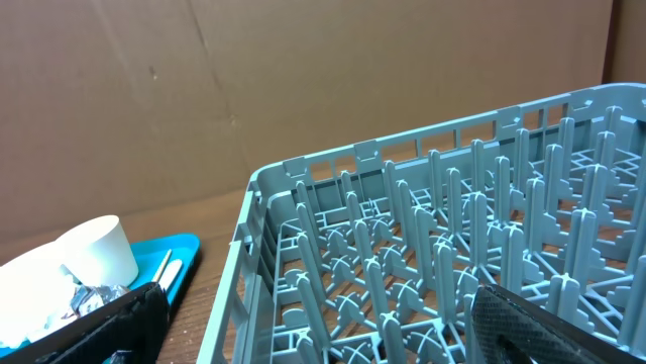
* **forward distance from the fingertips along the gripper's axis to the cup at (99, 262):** 0.250 metres
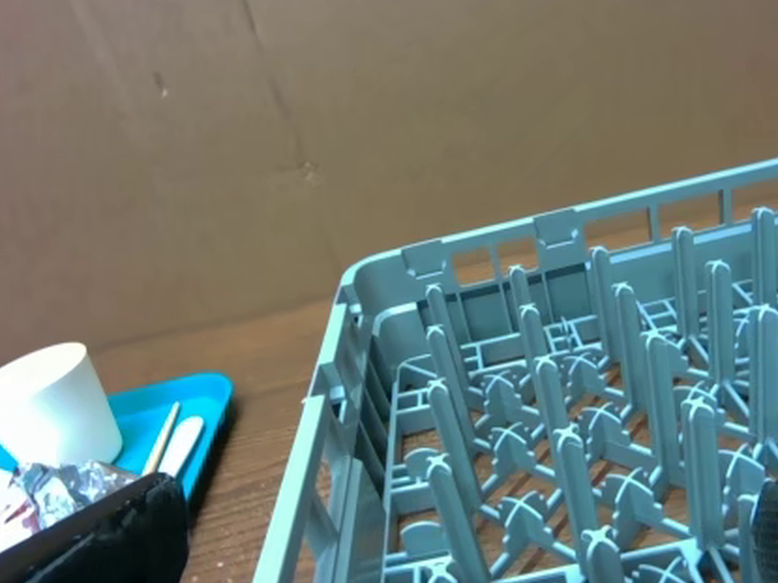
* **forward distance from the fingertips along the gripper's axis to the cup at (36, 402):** 0.247 metres
